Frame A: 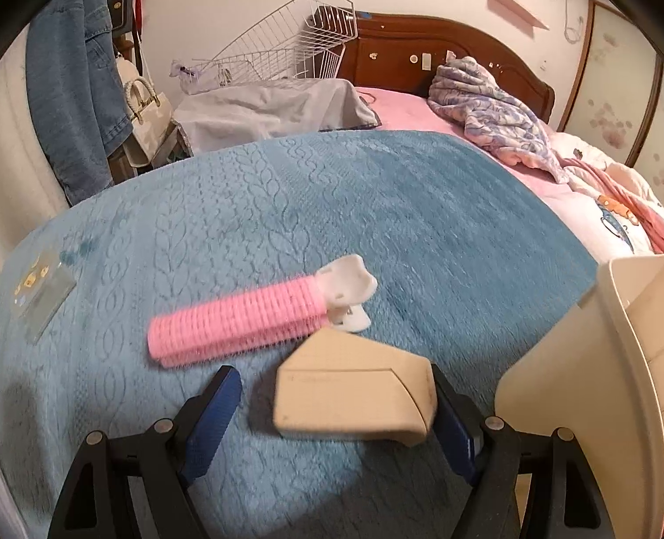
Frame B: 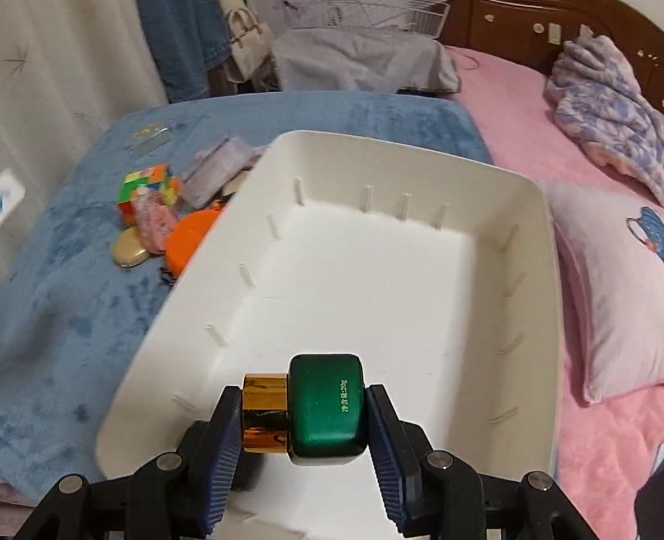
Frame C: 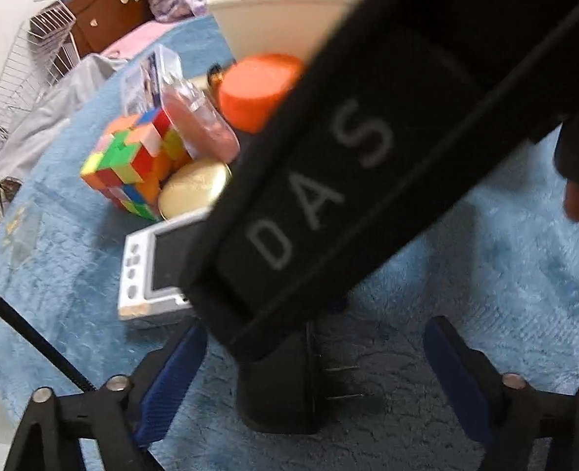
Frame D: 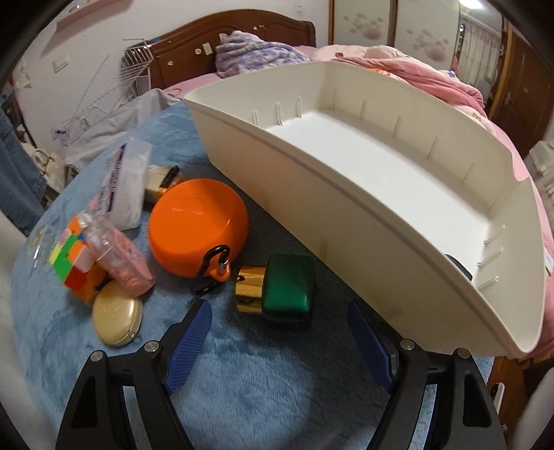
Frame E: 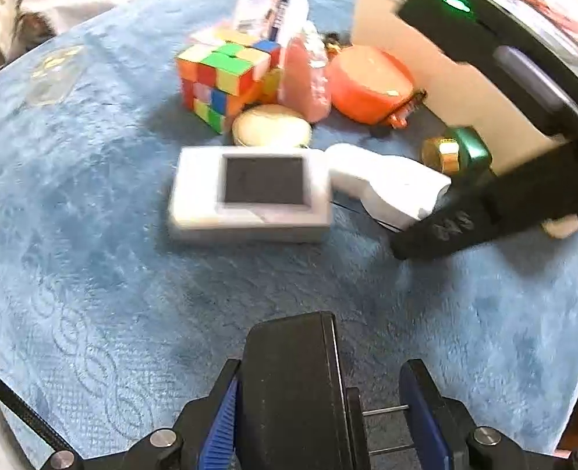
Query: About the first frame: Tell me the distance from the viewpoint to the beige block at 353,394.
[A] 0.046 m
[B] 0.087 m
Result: [B] 0.087 m
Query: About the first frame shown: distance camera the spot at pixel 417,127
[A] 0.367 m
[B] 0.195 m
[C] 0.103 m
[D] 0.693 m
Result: [D] 0.693 m
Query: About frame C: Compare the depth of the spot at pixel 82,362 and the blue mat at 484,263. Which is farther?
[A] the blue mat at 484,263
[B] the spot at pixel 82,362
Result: [B] the spot at pixel 82,362
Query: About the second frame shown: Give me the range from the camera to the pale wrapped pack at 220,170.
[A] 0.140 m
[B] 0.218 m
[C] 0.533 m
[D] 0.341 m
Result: [D] 0.341 m
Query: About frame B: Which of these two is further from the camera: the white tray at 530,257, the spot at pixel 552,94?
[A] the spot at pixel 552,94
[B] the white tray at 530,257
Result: [A] the spot at pixel 552,94
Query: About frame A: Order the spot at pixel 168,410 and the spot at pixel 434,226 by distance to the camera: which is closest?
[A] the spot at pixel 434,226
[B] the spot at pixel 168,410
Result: [B] the spot at pixel 168,410
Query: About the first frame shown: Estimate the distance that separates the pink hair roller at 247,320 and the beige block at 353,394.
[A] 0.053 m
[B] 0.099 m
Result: [A] 0.053 m
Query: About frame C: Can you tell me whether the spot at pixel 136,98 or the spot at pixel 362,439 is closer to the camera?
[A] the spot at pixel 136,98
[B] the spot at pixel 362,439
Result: [B] the spot at pixel 362,439
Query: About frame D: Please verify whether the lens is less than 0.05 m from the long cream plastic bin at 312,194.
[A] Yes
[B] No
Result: [B] No
